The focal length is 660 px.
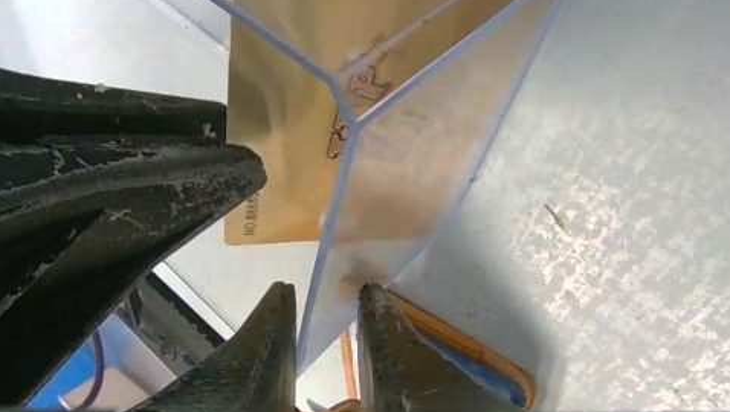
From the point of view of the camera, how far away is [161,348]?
47.3 cm

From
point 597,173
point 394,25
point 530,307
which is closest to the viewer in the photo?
point 394,25

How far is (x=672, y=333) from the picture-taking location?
0.499 feet

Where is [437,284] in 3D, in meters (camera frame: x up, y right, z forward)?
(-0.024, 0.022, 0.204)

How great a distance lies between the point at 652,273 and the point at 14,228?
12.6 centimetres

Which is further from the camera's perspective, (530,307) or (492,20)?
(530,307)

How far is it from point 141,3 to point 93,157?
0.146m

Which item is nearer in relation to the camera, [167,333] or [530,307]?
[530,307]

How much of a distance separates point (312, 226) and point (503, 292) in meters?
0.063

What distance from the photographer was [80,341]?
12.0cm

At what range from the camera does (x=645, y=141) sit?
129 millimetres

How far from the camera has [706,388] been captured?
0.155m

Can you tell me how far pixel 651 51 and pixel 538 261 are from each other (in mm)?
65

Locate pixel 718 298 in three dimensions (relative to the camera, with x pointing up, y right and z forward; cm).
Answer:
(-1.9, 7.3, 13.8)

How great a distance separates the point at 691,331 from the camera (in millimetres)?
149

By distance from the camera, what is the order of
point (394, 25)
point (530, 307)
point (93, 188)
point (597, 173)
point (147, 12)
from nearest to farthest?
point (93, 188) < point (394, 25) < point (597, 173) < point (530, 307) < point (147, 12)

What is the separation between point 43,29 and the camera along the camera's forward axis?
29.9 cm

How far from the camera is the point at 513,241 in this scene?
17.0 cm

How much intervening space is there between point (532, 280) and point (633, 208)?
0.040m

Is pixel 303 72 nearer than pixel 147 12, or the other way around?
pixel 303 72

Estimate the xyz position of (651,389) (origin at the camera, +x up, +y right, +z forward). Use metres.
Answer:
(-0.046, 0.072, 0.167)

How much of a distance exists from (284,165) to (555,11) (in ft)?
0.197

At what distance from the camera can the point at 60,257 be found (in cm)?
10.2
